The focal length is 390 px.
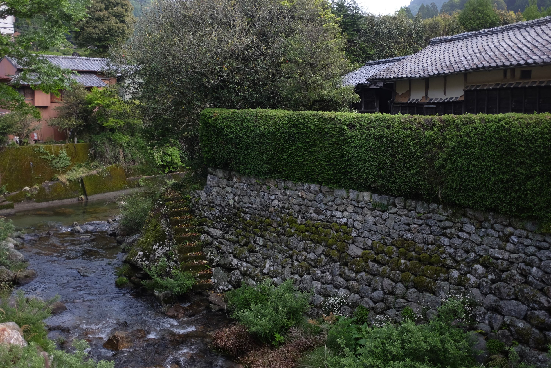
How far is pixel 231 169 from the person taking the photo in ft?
45.6

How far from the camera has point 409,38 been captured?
28.7m

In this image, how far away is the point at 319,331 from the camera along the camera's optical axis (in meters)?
9.12

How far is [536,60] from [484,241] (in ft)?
22.8

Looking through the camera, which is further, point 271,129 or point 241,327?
point 271,129

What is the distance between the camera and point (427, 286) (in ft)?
28.0

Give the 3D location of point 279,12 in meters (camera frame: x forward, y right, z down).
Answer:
(15.66, 0.15, -6.90)

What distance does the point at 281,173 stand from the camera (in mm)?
12203

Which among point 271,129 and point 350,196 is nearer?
point 350,196

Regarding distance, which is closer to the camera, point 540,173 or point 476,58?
point 540,173

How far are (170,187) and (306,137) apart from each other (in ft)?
25.6

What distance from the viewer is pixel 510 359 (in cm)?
694

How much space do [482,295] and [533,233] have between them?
1.56 metres

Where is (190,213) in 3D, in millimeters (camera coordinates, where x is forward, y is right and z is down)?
(14750, -3230, 1107)

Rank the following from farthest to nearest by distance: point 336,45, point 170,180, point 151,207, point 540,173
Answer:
point 170,180
point 151,207
point 336,45
point 540,173

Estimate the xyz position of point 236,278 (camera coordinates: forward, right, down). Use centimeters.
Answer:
(1246, -125, 302)

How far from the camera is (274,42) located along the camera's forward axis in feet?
50.1

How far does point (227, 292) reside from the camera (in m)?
12.0

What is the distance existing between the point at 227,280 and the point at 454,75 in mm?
11216

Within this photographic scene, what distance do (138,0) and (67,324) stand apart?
203 ft

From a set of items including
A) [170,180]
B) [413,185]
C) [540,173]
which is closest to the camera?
[540,173]

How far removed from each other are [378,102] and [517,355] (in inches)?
559

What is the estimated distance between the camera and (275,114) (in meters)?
12.4
